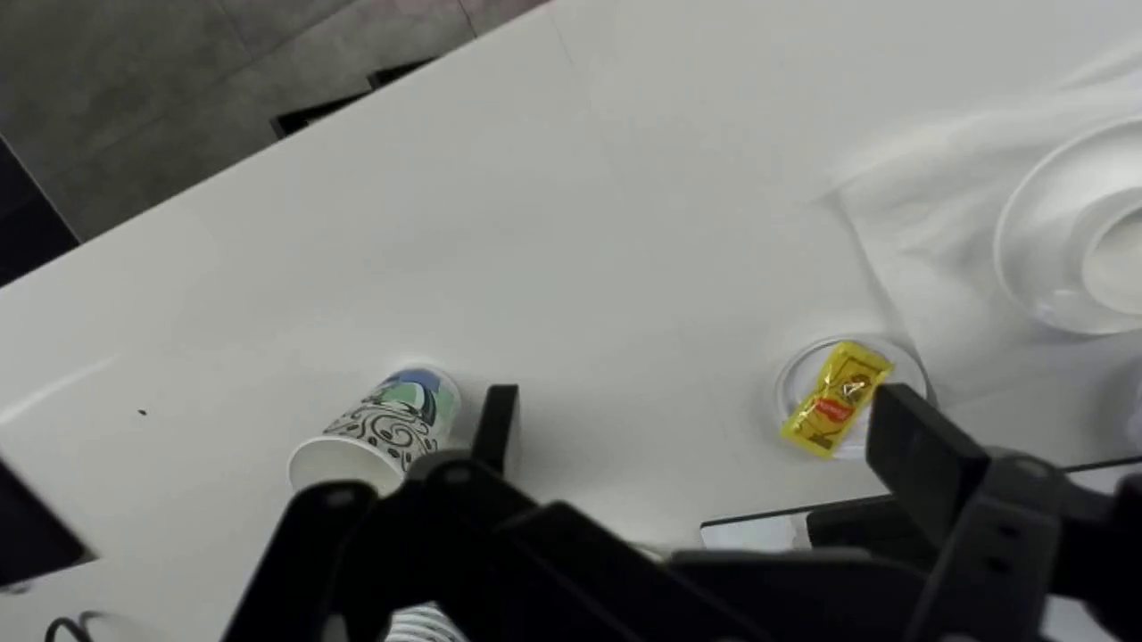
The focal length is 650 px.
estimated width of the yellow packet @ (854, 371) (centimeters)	3
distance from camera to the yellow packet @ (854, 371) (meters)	0.42
